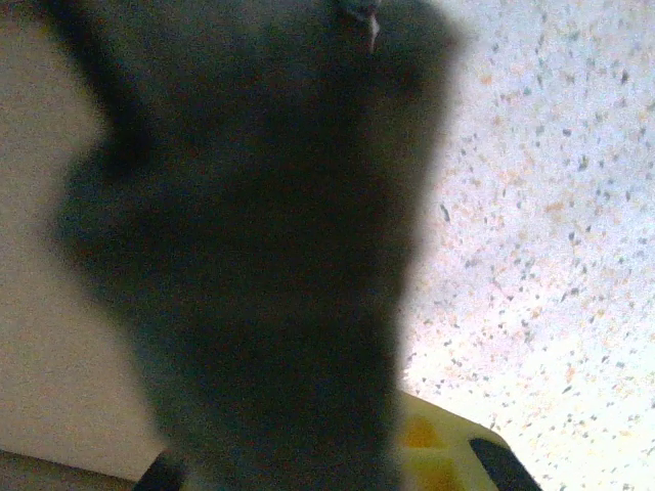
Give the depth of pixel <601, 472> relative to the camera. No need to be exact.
Depth: 0.18 m.
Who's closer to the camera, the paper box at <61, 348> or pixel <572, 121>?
It's pixel <572, 121>.
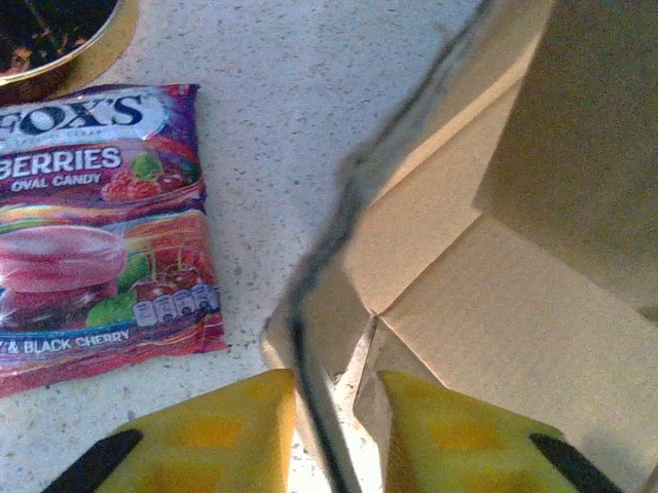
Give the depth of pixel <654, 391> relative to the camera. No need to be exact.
Depth: 0.23 m.
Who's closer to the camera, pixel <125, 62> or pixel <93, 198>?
It's pixel <93, 198>.
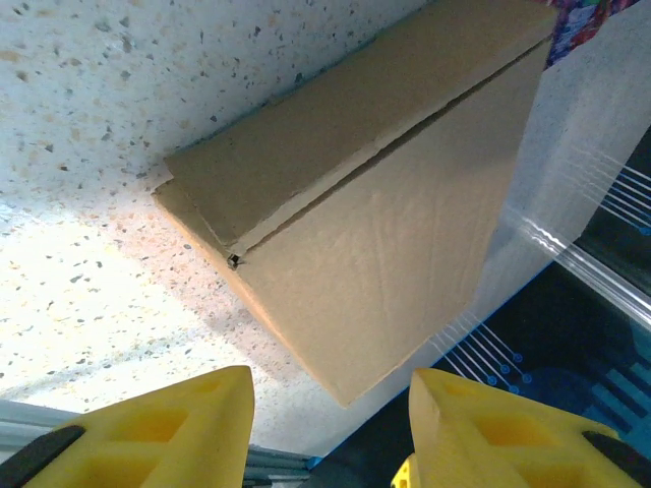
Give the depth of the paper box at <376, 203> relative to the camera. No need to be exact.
Depth: 0.16 m.
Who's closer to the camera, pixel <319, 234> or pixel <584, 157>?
It's pixel <319, 234>.
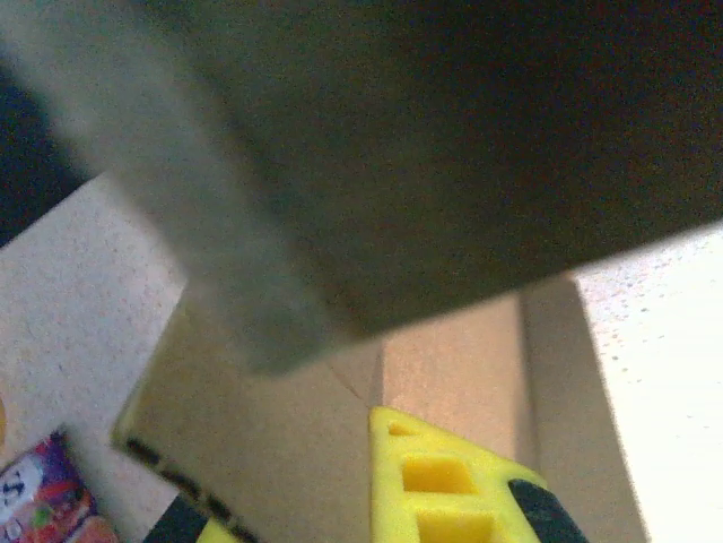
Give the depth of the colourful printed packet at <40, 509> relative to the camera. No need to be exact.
Depth: 0.29 m.
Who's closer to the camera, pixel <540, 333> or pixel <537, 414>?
It's pixel <537, 414>.
